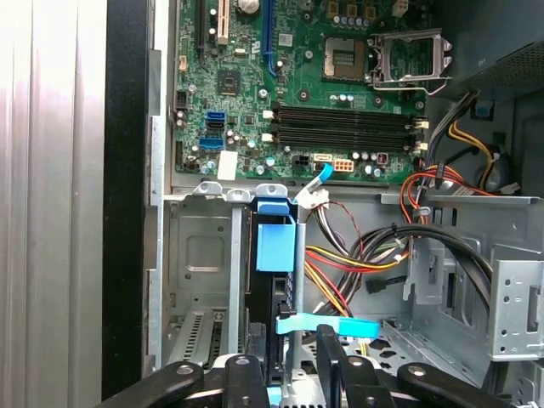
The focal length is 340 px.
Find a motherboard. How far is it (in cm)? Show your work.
Position in the image: (291, 87)
Edge pixels: (175, 91), (427, 91)
Size in the image = 427 − 175 = 252 px
True size ≈ 24.5 cm
Distance = focal length × true size ÷ size in the image = 340 × 24.5 ÷ 252 = 33.1 cm
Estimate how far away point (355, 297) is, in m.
0.355
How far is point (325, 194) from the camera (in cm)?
33.3
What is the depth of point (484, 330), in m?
0.249
